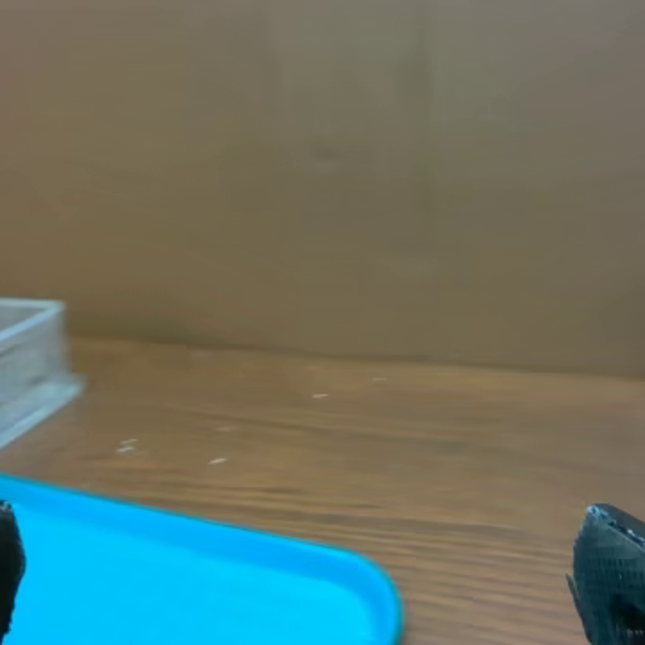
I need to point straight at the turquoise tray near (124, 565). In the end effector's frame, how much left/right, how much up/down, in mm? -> You'd move 119 millimetres left and 245 millimetres down.
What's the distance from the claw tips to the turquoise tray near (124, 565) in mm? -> It measures 349 millimetres.
